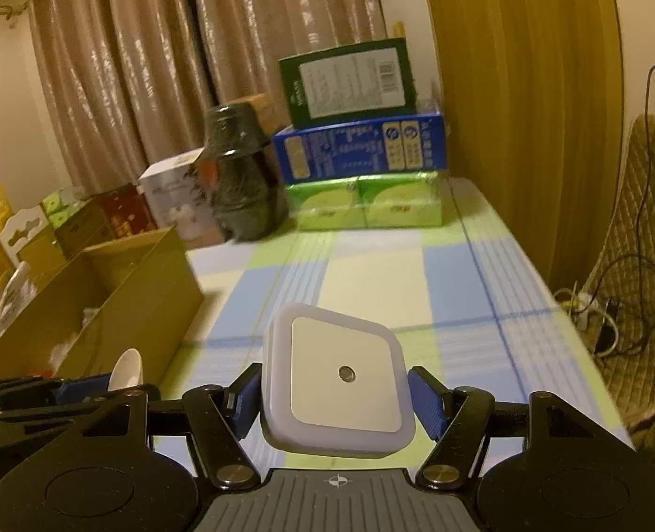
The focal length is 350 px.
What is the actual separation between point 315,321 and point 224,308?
0.399 m

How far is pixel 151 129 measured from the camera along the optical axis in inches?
58.60

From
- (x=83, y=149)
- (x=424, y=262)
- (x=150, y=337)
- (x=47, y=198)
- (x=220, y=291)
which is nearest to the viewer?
(x=150, y=337)

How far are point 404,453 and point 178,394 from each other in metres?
0.270

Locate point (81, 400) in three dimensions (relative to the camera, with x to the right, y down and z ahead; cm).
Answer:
(-16.0, 8.3, 17.4)

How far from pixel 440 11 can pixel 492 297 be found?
58.0cm

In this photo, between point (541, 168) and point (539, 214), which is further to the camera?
point (539, 214)

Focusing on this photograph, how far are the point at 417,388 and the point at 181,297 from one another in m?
0.424

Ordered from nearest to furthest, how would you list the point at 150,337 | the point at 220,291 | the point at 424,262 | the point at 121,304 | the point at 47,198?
the point at 121,304 < the point at 150,337 < the point at 424,262 < the point at 220,291 < the point at 47,198

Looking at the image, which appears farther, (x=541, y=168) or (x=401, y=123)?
(x=541, y=168)

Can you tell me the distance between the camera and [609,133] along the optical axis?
2.067 feet

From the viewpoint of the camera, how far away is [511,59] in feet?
1.918

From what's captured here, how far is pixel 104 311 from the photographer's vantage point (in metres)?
0.313

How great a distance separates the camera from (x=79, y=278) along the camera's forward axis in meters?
0.489

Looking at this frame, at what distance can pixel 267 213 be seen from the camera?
25.55 inches

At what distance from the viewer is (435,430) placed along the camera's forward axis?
97 mm

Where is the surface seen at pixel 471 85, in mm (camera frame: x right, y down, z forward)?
(298, -386, 631)

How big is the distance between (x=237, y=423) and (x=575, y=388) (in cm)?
32.2

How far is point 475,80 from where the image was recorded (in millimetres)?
622

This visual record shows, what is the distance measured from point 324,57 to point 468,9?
36.5cm

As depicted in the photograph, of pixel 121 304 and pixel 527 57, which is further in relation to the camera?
pixel 527 57

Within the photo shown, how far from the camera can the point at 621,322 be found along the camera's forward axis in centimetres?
61.0

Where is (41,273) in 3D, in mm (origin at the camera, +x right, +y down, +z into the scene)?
(-1114, 9, 1037)
